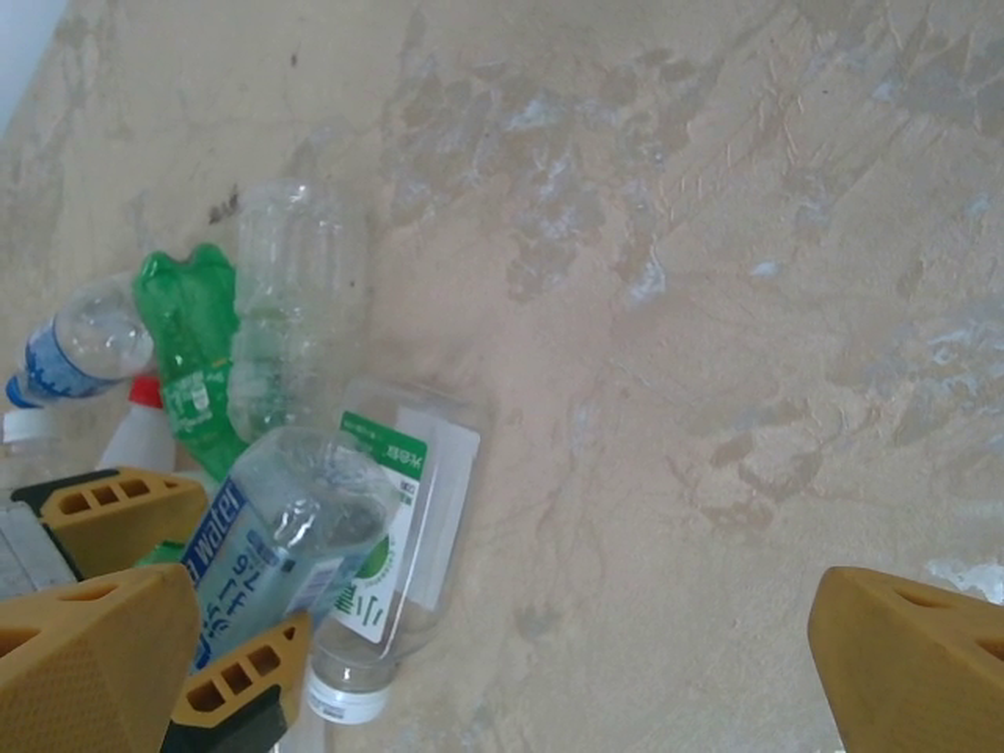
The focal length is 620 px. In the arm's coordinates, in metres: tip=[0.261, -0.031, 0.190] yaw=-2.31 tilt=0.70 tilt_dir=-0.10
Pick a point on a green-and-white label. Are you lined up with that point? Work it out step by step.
Green-and-white label: at (410, 502)
Spot straight below the gripper: (702, 487)
Error right in the image ≈ -0.115 m
Error up in the image ≈ -0.009 m
Image right, in the arm's axes = (cos(yaw), sin(yaw)) = (cos(-2.31), sin(-2.31)) = (-0.674, -0.739)
Image up, in the arm's axes = (-sin(yaw), cos(yaw)) = (0.739, -0.674)
Move = error right × image right + error up × image up = -0.115 × (-0.674, -0.739) + (-0.009) × (0.739, -0.674) = (0.071, 0.091) m
Target = tip + move = (0.261, -0.031) + (0.071, 0.091) = (0.332, 0.060) m
Length of the move = √(0.071² + 0.091²) = 0.115 m
Lined up (within 0.02 m)? 0.115 ≥ 0.02, so no
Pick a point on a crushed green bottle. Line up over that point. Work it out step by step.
Crushed green bottle: at (190, 338)
Spot straight below the gripper: (702, 487)
Error right in the image ≈ -0.263 m
Error up in the image ≈ 0.072 m
Image right, in the arm's axes = (cos(yaw), sin(yaw)) = (cos(-2.31), sin(-2.31)) = (-0.674, -0.739)
Image up, in the arm's axes = (-sin(yaw), cos(yaw)) = (0.739, -0.674)
Move = error right × image right + error up × image up = -0.263 × (-0.674, -0.739) + 0.072 × (0.739, -0.674) = (0.230, 0.146) m
Target = tip + move = (0.261, -0.031) + (0.230, 0.146) = (0.491, 0.115) m
Length of the move = √(0.230² + 0.146²) = 0.272 m
Lined up before moving (within 0.02 m)? 0.272 ≥ 0.02, so no
